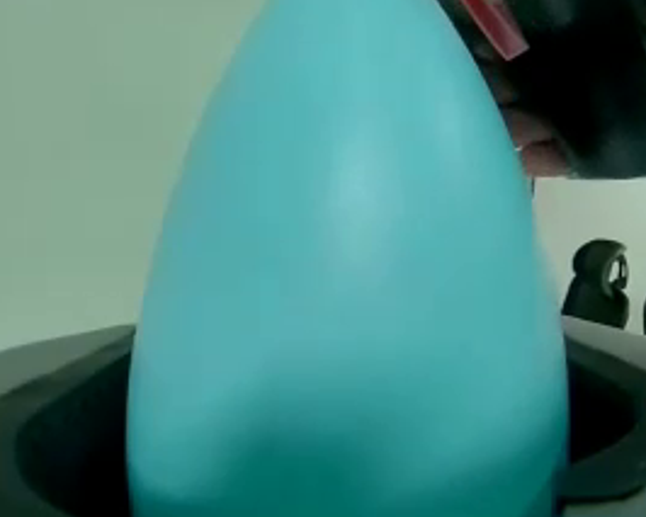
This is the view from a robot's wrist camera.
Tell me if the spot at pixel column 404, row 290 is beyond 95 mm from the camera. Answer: No
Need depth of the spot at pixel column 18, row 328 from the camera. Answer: Around 79.5 cm.
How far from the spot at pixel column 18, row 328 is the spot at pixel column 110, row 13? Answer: Roughly 82.5 cm in a straight line.
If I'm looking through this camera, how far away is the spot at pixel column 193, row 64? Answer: It's 91.5 cm away.
